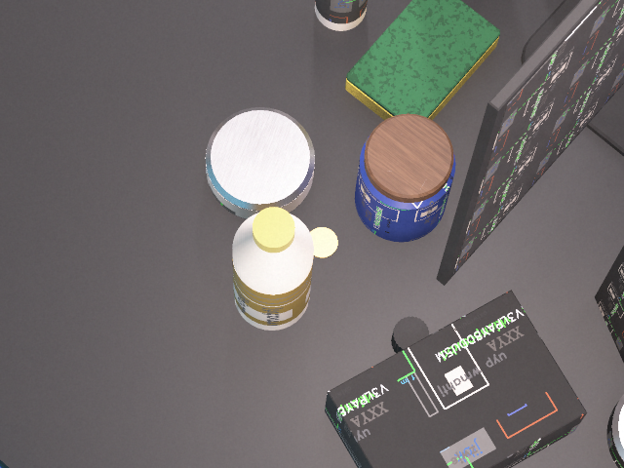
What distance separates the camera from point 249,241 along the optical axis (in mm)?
1549

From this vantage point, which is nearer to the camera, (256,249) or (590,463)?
(256,249)

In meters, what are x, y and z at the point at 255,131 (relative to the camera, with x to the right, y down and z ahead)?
(-0.044, -0.080, 1.692)

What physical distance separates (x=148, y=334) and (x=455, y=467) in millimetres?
266

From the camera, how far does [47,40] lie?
68.78 inches

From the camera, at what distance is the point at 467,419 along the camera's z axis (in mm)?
1595

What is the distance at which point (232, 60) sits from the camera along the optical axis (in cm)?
174.6

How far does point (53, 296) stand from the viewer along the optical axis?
1.685 metres

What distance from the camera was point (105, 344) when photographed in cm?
167.5

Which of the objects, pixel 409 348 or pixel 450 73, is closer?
pixel 409 348

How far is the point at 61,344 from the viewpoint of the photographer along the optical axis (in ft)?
5.493

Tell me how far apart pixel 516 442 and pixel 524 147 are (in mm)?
251

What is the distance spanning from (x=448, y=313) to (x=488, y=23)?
235 mm

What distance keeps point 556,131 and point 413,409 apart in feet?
0.762

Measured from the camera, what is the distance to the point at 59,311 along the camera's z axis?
5.518 ft

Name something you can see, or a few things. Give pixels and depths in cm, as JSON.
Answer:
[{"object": "can", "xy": [259, 162], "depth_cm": 168.4}, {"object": "box", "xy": [459, 397], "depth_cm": 160.0}]

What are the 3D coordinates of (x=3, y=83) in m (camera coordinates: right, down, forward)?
(-0.246, -0.120, 1.735)

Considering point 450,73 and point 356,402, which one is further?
point 450,73
